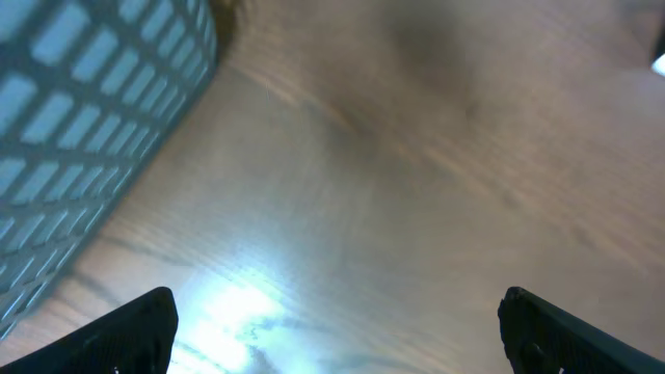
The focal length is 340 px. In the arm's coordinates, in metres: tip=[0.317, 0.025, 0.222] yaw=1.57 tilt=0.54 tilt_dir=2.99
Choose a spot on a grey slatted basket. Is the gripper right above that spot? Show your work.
Grey slatted basket: at (107, 60)
Where the gripper would land: (311, 240)
Error right in the image ≈ -0.107 m
Error up in the image ≈ 0.100 m
Image right, in the arm's axes = (cos(yaw), sin(yaw)) = (cos(1.57), sin(1.57)) = (0.001, 1.000)
Image up, in the arm's axes = (-sin(yaw), cos(yaw)) = (-1.000, 0.001)
Move = error right × image right + error up × image up = -0.107 × (0.001, 1.000) + 0.100 × (-1.000, 0.001) = (-0.100, -0.107) m
New position = tip + move = (0.317, 0.025) + (-0.100, -0.107) = (0.217, -0.082) m
Length of the move = √((-0.100)² + (-0.107)²) = 0.146 m
Lined up (within 0.02 m)? 0.146 ≥ 0.02, so no
